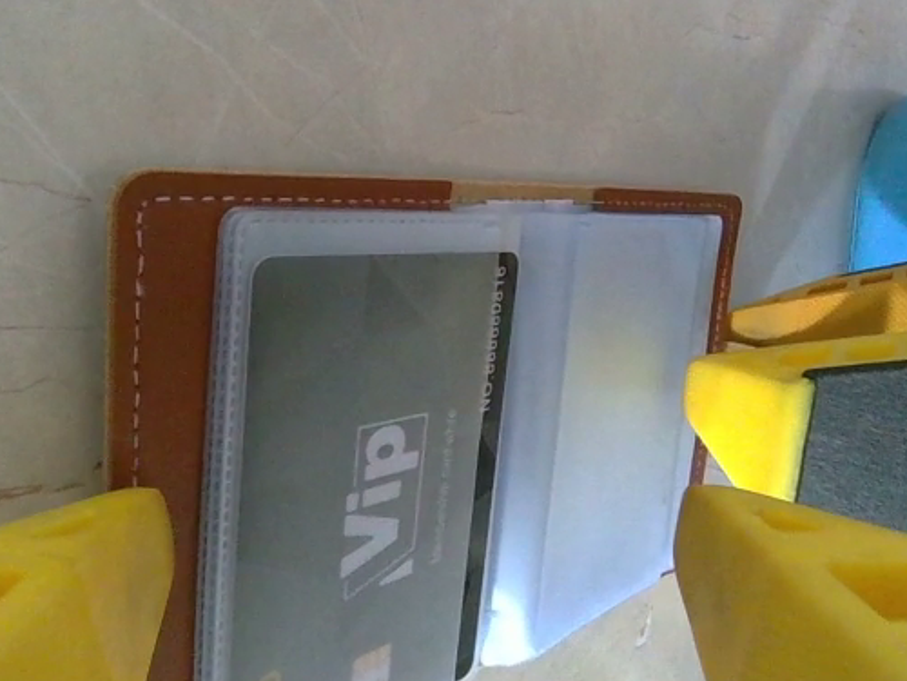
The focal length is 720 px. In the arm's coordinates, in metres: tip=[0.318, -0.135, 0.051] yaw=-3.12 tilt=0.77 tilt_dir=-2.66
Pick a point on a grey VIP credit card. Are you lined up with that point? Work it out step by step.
Grey VIP credit card: at (376, 362)
Where the gripper would land if lowered straight down: (313, 463)
Offset right in the image ≈ 0.012 m
Offset up in the image ≈ 0.015 m
Image right, in the arm's axes = (cos(yaw), sin(yaw)) = (cos(-3.12), sin(-3.12)) = (-1.000, -0.022)
Image up, in the arm's axes = (-sin(yaw), cos(yaw)) = (0.022, -1.000)
Move = offset right * image right + offset up * image up = 0.012 * (-1.000, -0.022) + 0.015 * (0.022, -1.000) = (-0.012, -0.015) m
Goal = tip + move = (0.318, -0.135) + (-0.012, -0.015) = (0.306, -0.150) m
Distance to move = sqrt((-0.012)^2 + (-0.015)^2) = 0.019 m
Lined up (within 0.02 m)? 0.019 < 0.02, so yes
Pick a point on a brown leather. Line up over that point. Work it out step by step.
Brown leather: at (165, 213)
Where the gripper would land if lowered straight down: (313, 463)
Offset right in the image ≈ -0.020 m
Offset up in the image ≈ 0.040 m
Image right, in the arm's axes = (cos(yaw), sin(yaw)) = (cos(-3.12), sin(-3.12)) = (-1.000, -0.022)
Image up, in the arm's axes = (-sin(yaw), cos(yaw)) = (0.022, -1.000)
Move = offset right * image right + offset up * image up = -0.020 * (-1.000, -0.022) + 0.040 * (0.022, -1.000) = (0.021, -0.040) m
Goal = tip + move = (0.318, -0.135) + (0.021, -0.040) = (0.339, -0.175) m
Distance to move = sqrt(0.021^2 + (-0.040)^2) = 0.045 m
Lined up before moving (within 0.02 m)? 0.045 >= 0.02, so no
